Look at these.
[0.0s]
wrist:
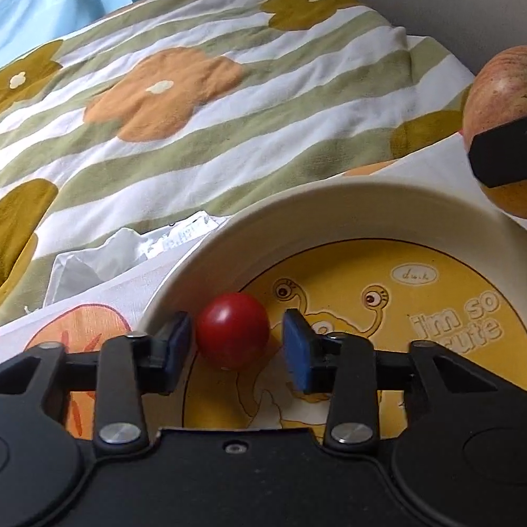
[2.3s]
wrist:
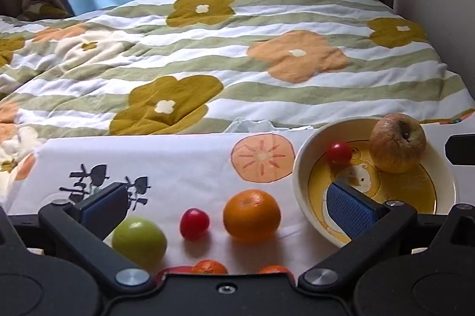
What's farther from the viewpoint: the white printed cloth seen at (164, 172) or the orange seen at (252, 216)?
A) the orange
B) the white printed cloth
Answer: B)
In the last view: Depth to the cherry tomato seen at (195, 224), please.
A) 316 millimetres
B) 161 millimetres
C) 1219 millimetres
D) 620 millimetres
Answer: A)
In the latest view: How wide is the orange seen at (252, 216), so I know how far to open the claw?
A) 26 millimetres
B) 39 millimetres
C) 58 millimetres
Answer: C)
